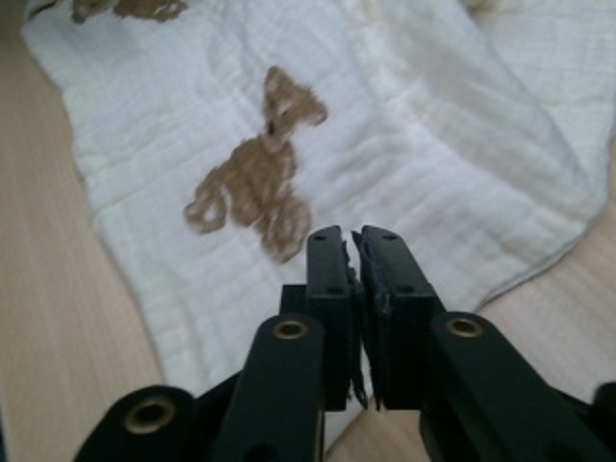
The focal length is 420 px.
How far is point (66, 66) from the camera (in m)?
0.225
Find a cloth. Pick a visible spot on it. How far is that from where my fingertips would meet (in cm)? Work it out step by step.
Where the fingertips would meet: pixel (348, 255), depth ≈ 11.2 cm
Cloth: pixel (447, 151), depth ≈ 16.7 cm
Forward = object depth − fingertip depth = 16.7 − 11.2 = 5.5 cm
Right of the fingertips ≈ 4.4 cm
Down from the fingertips ≈ -3.8 cm
Total distance = √(forward² + right² + down²) = √(5.5² + 4.4² + (-3.8)²) = 8.0 cm
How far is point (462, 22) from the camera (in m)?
0.177
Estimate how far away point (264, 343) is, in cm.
6.5
